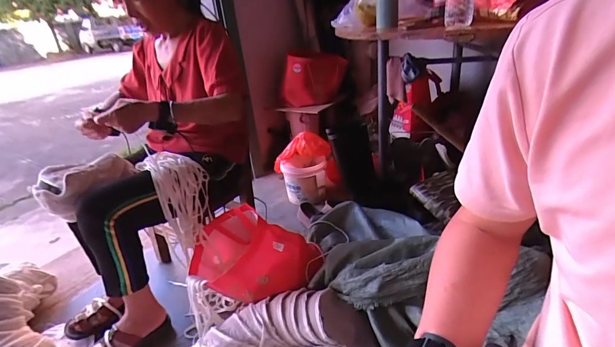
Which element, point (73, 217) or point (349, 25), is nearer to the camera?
point (73, 217)

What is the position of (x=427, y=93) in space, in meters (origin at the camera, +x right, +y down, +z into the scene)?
(0.516, -0.345, 1.486)

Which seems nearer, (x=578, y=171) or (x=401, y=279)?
(x=578, y=171)

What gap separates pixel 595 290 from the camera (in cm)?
25.3

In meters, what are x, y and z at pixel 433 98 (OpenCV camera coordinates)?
(0.573, -0.340, 1.573)

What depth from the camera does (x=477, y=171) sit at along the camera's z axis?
352 mm

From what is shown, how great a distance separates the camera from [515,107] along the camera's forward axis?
26.8cm

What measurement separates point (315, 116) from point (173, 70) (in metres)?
0.913

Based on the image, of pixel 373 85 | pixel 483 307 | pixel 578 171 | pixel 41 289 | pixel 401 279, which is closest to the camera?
pixel 578 171

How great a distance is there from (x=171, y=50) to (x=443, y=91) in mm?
1138

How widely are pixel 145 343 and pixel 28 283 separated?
18.35 inches

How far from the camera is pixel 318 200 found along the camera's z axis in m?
1.591

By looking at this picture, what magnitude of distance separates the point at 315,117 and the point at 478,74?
0.777 m

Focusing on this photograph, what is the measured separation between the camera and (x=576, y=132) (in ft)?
0.758

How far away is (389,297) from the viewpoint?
33.29 inches

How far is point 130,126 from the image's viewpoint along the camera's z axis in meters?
0.841

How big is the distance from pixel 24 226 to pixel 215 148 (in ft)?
4.903

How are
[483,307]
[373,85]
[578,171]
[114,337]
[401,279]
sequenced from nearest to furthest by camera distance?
[578,171] < [483,307] < [401,279] < [114,337] < [373,85]

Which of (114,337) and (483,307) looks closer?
(483,307)

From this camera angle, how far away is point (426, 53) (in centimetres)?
125.2

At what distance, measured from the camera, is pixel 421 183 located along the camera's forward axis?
1261mm

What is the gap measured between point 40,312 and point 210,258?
69.5 centimetres

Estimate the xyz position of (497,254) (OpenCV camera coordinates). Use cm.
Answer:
(21.7, 9.3, 39.6)
